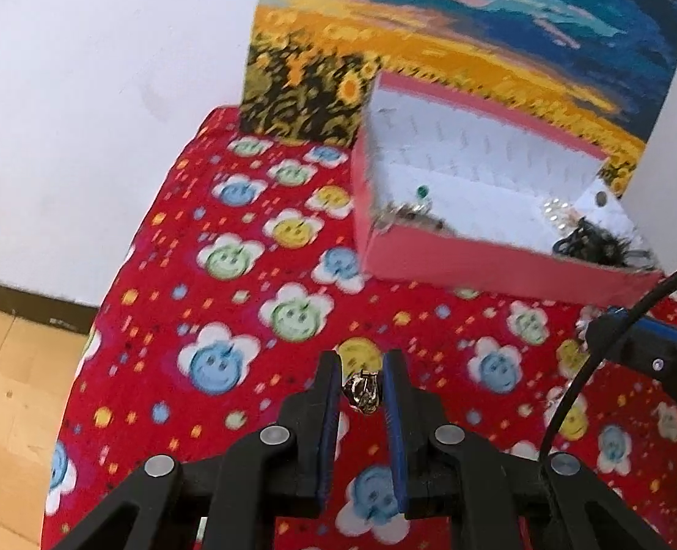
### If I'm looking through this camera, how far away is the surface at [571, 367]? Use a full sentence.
From the viewpoint of this photo, the surface at [571, 367] is 0.229 m away.

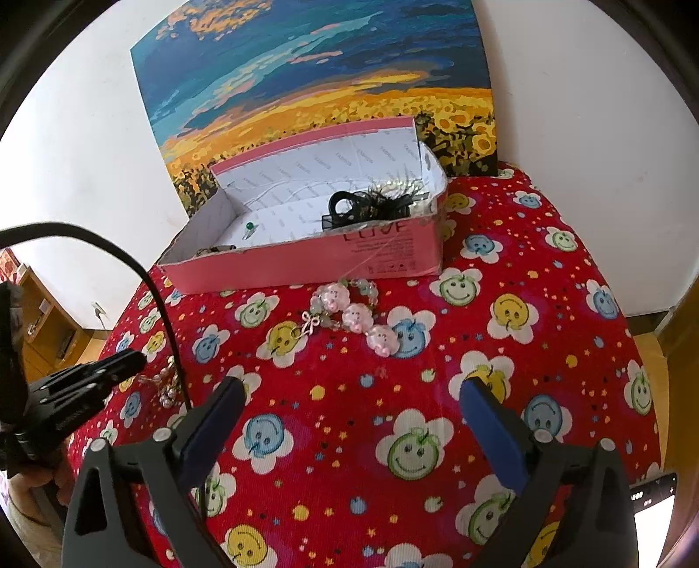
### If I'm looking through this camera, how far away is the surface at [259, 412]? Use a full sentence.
From the viewpoint of this photo, the surface at [259, 412] is 0.157 m away.

